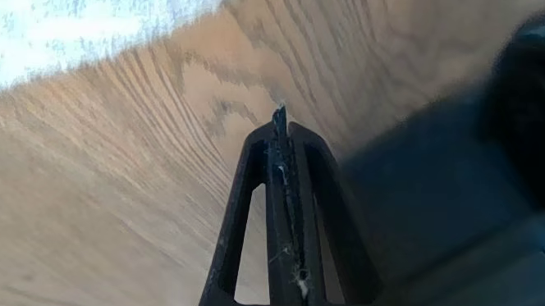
The camera sees the point at column 506, row 236 at a depth of 37.7 centimetres.
The point at column 27, row 20 sits 29.2 centimetres from the camera.
The point at column 161, row 237 lies at roughly 60.9 centimetres from the camera.
